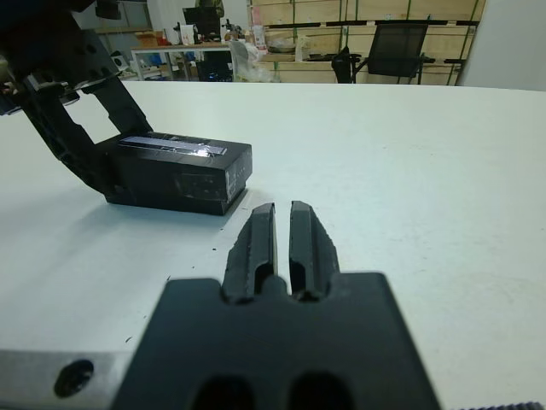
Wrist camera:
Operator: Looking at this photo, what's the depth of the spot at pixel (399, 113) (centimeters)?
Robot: approximately 40.7 cm
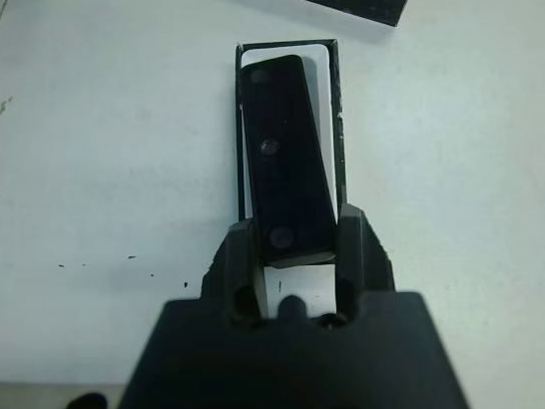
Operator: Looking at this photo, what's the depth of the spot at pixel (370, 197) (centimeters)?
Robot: approximately 15.8 cm
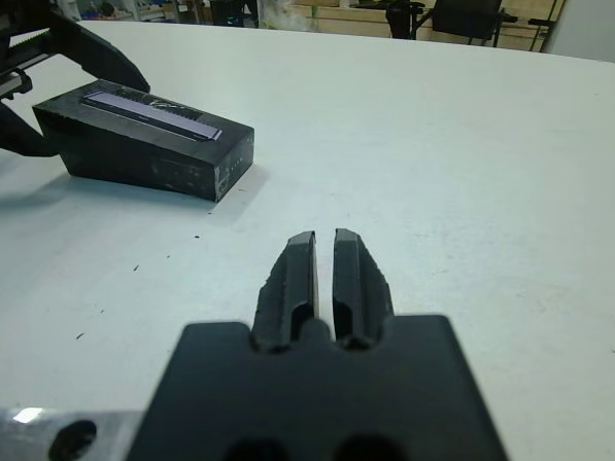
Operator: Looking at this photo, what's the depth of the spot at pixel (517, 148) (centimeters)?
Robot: approximately 24.7 cm
